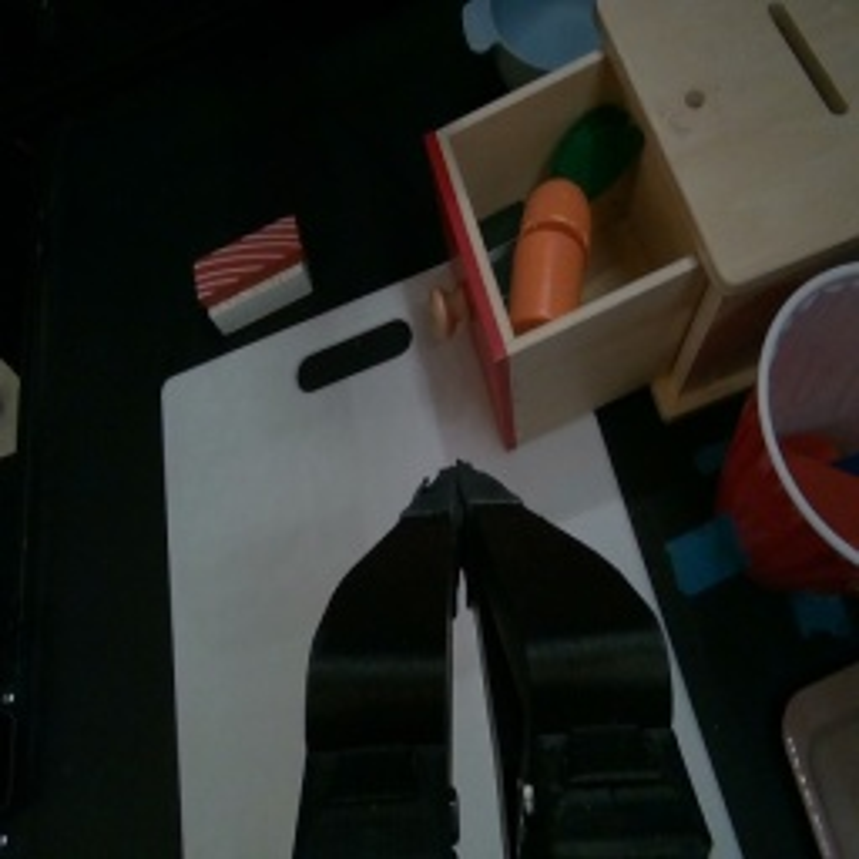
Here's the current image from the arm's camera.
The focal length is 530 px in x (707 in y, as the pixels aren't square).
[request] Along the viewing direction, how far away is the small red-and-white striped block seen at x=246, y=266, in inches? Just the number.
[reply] 14.2
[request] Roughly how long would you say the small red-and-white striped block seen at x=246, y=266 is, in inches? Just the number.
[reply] 2.9
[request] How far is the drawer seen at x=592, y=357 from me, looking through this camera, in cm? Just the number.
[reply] 27.1
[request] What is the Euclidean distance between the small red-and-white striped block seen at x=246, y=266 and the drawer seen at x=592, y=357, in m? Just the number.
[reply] 0.235
